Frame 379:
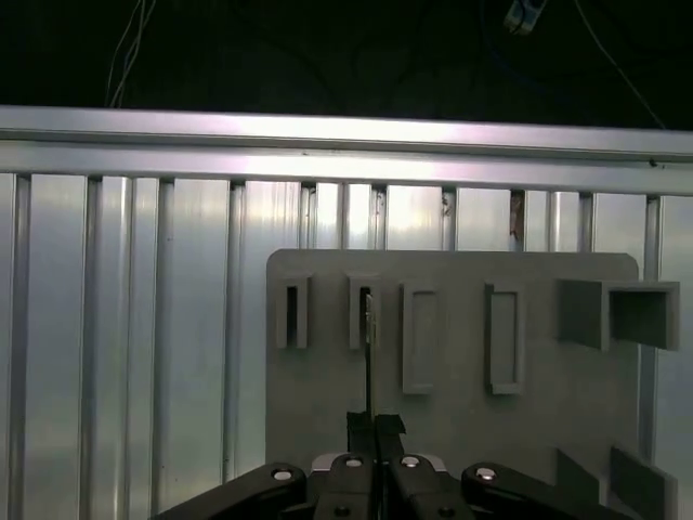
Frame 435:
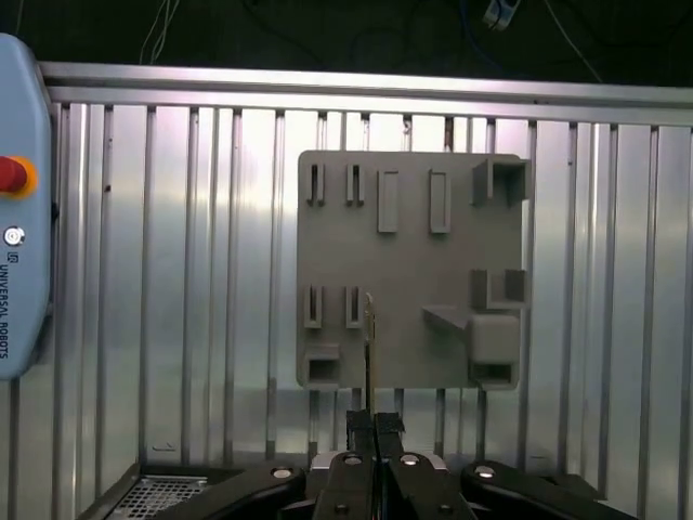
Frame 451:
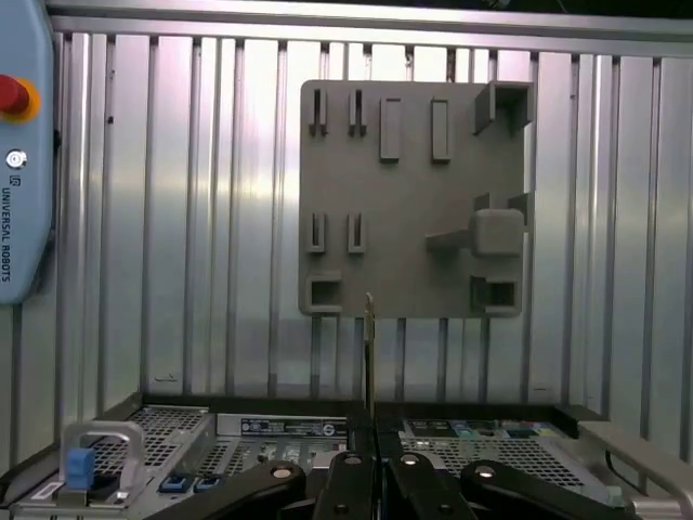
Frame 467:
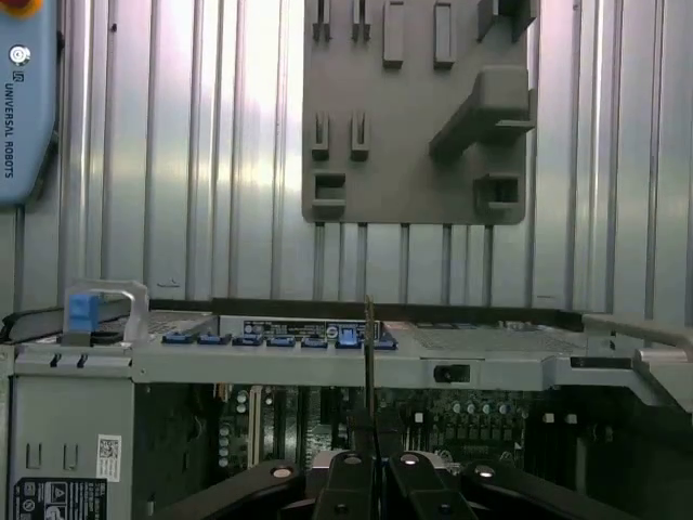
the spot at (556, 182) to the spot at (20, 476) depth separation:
174 mm
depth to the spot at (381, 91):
393 mm
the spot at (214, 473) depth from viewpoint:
369 mm
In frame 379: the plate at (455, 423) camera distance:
235 mm
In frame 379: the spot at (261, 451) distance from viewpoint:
240 mm
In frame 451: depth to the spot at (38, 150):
361 mm
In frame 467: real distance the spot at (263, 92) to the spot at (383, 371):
291 mm
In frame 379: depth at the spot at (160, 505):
240 mm
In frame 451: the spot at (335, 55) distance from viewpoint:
401 mm
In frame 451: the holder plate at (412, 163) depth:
394 mm
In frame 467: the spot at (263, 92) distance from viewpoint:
398 mm
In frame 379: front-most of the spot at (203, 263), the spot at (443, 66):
the spot at (203, 263)
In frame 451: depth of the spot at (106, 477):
257 mm
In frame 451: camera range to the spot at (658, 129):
408 mm
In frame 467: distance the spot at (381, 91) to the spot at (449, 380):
275 mm
